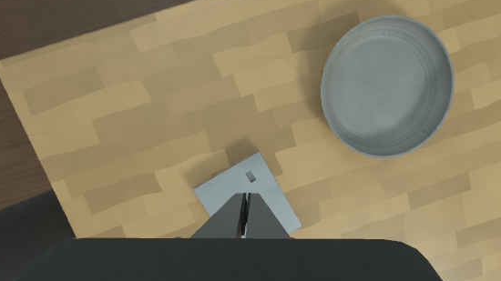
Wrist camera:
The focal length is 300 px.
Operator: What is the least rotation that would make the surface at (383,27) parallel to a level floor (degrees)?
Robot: 51
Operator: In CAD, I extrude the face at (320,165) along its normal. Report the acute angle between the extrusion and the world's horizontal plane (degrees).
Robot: 90
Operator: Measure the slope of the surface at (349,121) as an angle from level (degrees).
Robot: 0
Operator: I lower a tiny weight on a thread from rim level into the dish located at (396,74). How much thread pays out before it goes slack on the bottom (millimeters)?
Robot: 23
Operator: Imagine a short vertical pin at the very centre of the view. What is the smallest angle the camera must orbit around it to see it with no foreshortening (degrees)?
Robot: 85
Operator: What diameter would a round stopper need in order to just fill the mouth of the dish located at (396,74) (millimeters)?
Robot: 142
